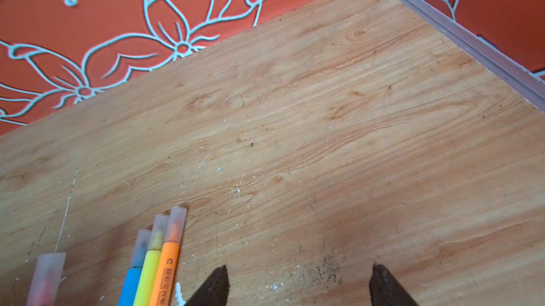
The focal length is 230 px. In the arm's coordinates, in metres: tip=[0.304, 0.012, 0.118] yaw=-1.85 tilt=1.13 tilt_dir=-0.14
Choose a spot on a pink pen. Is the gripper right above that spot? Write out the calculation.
Pink pen: pixel (45, 281)
Going straight down, the gripper lands at: (335, 300)
Gap right in the picture ≈ -0.212 m
Gap up in the picture ≈ 0.012 m
Picture right, in the arm's axes = (cos(yaw), sin(yaw)) = (cos(-1.85), sin(-1.85)) = (-0.276, -0.961)
Picture up, in the arm's axes = (-sin(yaw), cos(yaw)) = (0.961, -0.276)
Move = gap right × picture right + gap up × picture up = -0.212 × (-0.276, -0.961) + 0.012 × (0.961, -0.276) = (0.070, 0.200) m
Target = tip + move = (0.304, 0.012) + (0.070, 0.200) = (0.374, 0.212) m
Distance to move = √(0.070² + 0.200²) = 0.212 m
Lined up (within 0.02 m)? 0.212 ≥ 0.02, so no
